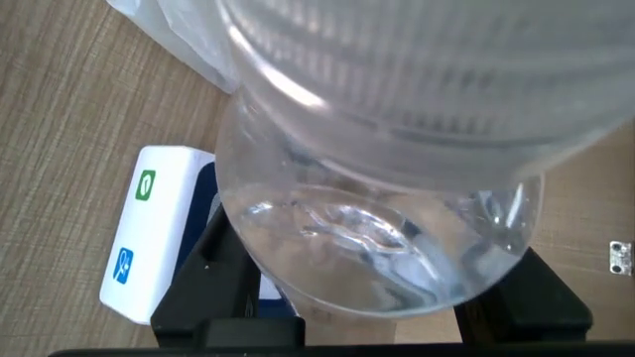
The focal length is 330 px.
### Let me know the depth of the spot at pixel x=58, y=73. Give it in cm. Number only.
17.9

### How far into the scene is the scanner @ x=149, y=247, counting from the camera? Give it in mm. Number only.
173

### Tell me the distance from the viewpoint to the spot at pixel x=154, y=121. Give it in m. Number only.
0.216

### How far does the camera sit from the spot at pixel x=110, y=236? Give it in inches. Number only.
7.7

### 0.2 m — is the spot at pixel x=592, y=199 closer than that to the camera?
No.

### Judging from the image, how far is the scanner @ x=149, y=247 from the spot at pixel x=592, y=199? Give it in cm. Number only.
41.3

